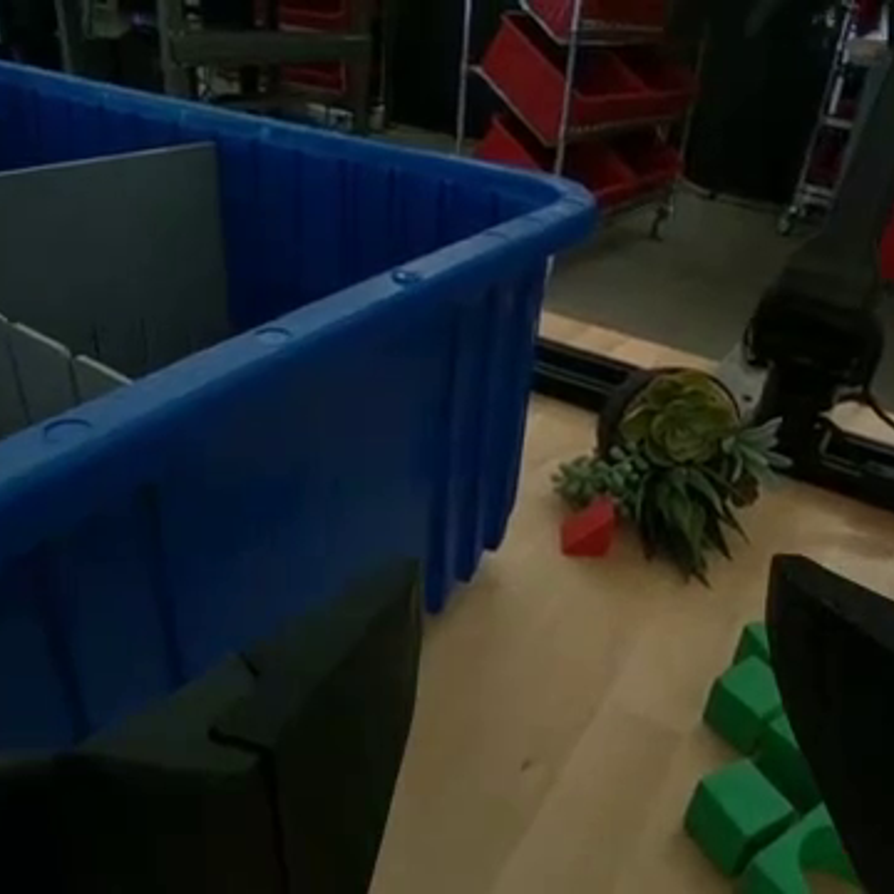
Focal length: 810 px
Is the green block at pixel (741, 815) a place that the plant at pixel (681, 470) reaches by moving closer to the camera or farther from the camera?
[A] farther
[B] closer
[B] closer
is the green block at pixel (741, 815) right of my fingertips?
[A] Yes
[B] No
[A] Yes
Would a robot that picked up the green block at pixel (741, 815) and carried it to the red block at pixel (592, 522) need to move it farther from the camera or closer to the camera?
[A] closer
[B] farther
[B] farther
Direction to move the plant so it's aligned with the gripper (right/left, image frame)?
[A] right
[B] left
[B] left
right or left: where does the green block at pixel (741, 815) have to go to get to the red block at pixel (592, 522)?
[A] left
[B] right
[A] left
The red block at pixel (592, 522) doesn't move. Which direction in the frame, up or down, does the green block at pixel (741, 815) have to travel to reach it?
[A] down
[B] up
[B] up
